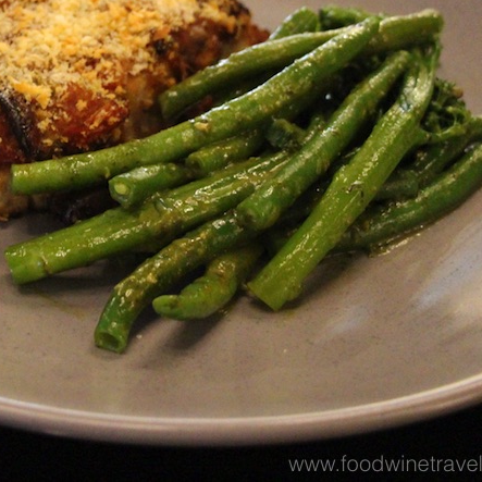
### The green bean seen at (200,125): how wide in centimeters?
0.7 centimeters

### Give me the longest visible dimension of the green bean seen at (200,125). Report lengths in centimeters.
10.8 centimeters

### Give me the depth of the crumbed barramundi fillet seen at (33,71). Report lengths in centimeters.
46.7 centimeters

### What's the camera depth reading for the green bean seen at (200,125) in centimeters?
45.7 centimeters

